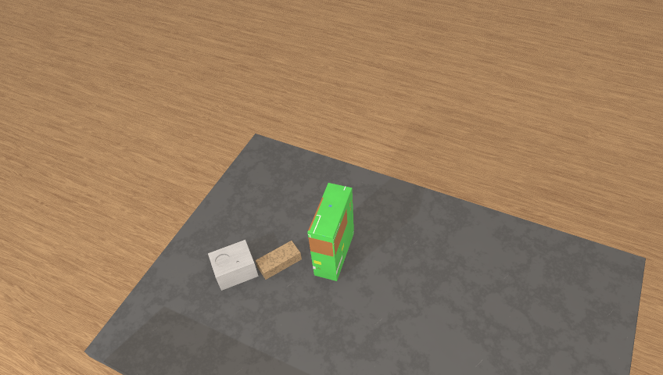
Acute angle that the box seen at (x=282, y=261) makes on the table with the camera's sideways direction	33°
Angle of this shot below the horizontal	50°
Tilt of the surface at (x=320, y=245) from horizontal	90°
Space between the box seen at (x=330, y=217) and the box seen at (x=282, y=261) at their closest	4 cm
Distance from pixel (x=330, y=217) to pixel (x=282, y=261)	17 cm
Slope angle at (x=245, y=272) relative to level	90°
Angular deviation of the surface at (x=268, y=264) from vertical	89°
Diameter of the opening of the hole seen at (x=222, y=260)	3 cm
